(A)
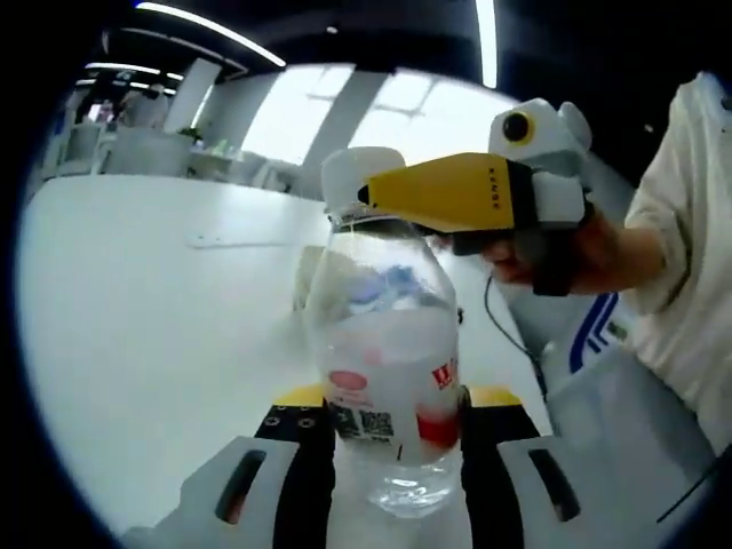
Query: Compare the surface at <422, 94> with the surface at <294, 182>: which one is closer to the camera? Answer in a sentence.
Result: Of the two, the surface at <422, 94> and the surface at <294, 182>, the one nearest the camera is the surface at <422, 94>.
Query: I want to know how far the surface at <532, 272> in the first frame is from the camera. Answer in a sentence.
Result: Relative to the camera, the surface at <532, 272> in the first frame sits at a depth of 0.5 feet.
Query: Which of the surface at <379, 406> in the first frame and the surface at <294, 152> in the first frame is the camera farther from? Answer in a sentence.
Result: Of the two, the surface at <379, 406> in the first frame and the surface at <294, 152> in the first frame, the farther is the surface at <294, 152> in the first frame.
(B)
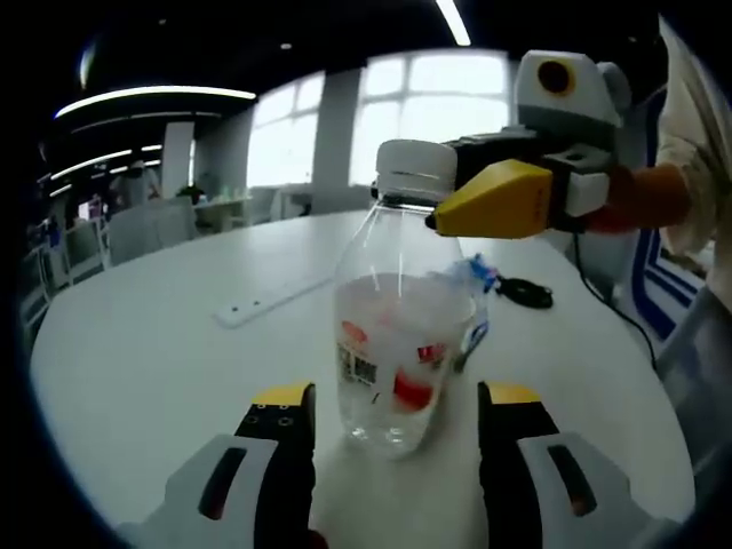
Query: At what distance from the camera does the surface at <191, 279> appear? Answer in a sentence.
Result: The distance from the camera to the surface at <191, 279> is 1.1 feet.
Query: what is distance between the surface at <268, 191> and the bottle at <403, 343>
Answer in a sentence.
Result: The real-world distance between the surface at <268, 191> and the bottle at <403, 343> is approximately 10.3 feet.
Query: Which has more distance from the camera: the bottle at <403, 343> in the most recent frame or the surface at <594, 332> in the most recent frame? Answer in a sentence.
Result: Given the surface at <594, 332> in the most recent frame and the bottle at <403, 343> in the most recent frame, the farther one from the lens is the surface at <594, 332> in the most recent frame.
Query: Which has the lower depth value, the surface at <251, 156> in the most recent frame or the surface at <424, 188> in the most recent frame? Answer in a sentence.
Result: Of the two, the surface at <251, 156> in the most recent frame and the surface at <424, 188> in the most recent frame, the one nearest the camera is the surface at <424, 188> in the most recent frame.
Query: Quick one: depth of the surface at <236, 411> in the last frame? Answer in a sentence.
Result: The camera sees the surface at <236, 411> in the last frame at a depth of 0.5 feet.
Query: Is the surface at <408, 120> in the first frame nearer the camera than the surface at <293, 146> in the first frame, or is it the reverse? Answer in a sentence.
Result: The nearer to the camera, of the surface at <408, 120> in the first frame and the surface at <293, 146> in the first frame, is the surface at <408, 120> in the first frame.
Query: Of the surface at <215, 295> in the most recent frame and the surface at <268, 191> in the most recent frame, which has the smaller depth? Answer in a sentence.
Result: Of the surface at <268, 191> in the most recent frame and the surface at <215, 295> in the most recent frame, the one nearer the lens is the surface at <215, 295> in the most recent frame.
